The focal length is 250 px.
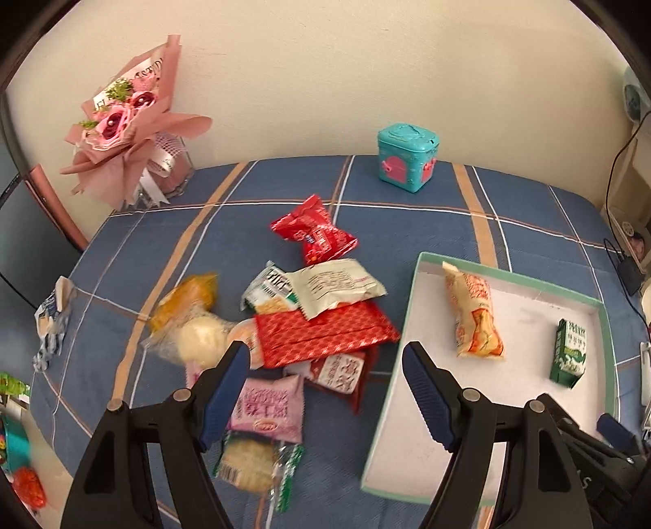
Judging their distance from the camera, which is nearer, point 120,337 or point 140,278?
point 120,337

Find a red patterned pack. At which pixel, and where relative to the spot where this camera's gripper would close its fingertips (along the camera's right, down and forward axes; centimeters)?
(326, 334), offset (0.2, 1.1, 7.7)

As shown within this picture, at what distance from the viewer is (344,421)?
194 mm

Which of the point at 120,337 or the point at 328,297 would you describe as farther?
the point at 120,337

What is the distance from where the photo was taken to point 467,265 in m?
0.236

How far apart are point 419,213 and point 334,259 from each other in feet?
0.461

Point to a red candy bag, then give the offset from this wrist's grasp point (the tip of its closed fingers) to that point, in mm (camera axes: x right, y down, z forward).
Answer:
(315, 234), offset (-9, -83, 134)

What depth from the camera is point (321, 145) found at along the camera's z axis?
46.1cm

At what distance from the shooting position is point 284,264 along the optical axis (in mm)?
299

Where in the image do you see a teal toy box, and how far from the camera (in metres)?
[407,157], 0.306 metres

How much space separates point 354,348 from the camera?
203 mm

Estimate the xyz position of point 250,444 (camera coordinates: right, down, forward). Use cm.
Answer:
(-6.2, 13.9, 17.0)

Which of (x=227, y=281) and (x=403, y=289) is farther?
(x=227, y=281)

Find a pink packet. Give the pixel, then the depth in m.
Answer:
(269, 407), 0.175 m

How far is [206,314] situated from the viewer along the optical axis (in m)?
0.223

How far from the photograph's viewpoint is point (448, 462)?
0.154 meters

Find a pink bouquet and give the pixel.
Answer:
[130,122]

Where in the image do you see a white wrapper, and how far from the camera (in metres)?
[338,285], 0.235 metres

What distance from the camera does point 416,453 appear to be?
0.165 m

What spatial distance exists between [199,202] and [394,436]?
18.63 inches

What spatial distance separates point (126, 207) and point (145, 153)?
0.315m

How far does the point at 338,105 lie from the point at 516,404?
0.527m

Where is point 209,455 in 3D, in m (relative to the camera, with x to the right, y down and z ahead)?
(-0.112, 0.171, 0.179)
